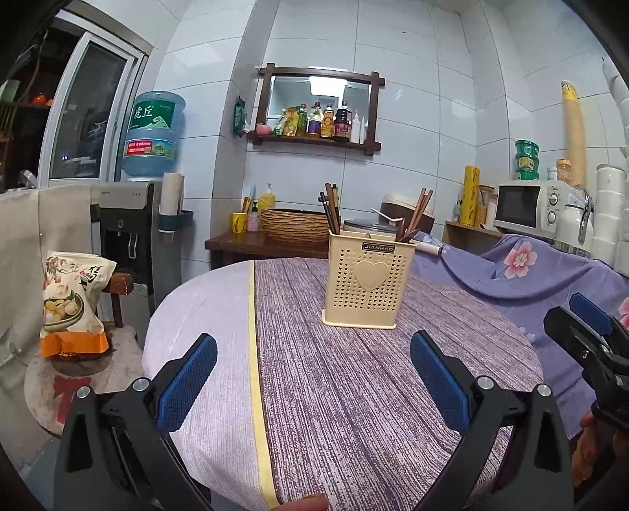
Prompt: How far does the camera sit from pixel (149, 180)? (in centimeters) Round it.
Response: 78 centimeters

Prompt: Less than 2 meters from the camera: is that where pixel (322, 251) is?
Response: Yes

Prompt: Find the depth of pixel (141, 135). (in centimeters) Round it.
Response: 69 centimeters

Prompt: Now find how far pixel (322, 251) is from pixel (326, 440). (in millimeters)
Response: 836 millimeters

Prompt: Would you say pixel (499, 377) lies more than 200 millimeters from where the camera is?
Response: Yes

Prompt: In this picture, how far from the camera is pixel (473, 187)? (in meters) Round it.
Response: 1.13 meters

